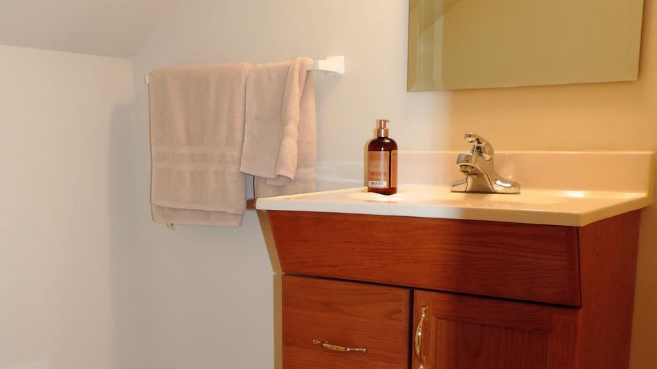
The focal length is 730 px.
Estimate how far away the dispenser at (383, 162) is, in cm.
166.4
